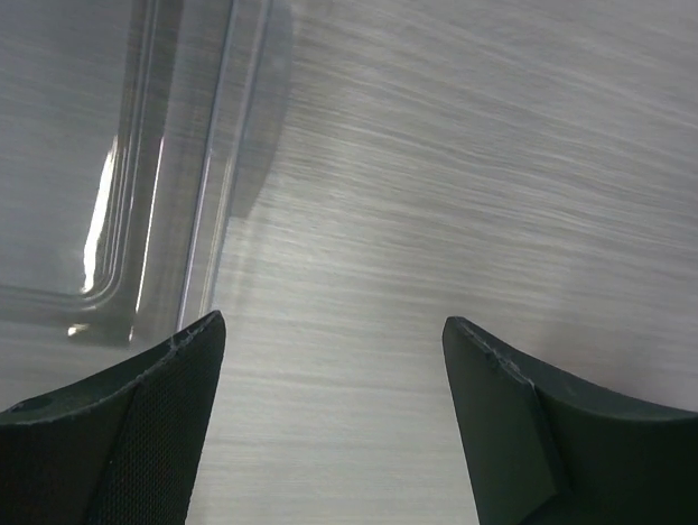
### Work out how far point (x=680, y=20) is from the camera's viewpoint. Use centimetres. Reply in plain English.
The estimated depth of point (x=680, y=20) from the camera is 30.7 cm.

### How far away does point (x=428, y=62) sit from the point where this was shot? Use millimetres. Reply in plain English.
Point (x=428, y=62) appears at a camera distance of 280 mm.

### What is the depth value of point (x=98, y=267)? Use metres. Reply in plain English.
Measured from the camera, point (x=98, y=267) is 0.281 m away.

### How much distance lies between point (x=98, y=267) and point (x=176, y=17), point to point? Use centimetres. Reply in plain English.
Going straight from point (x=98, y=267) to point (x=176, y=17) covers 15.9 cm.

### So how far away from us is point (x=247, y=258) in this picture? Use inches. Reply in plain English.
Along the camera's viewing axis, point (x=247, y=258) is 11.8 in out.

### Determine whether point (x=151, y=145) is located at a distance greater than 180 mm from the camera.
yes

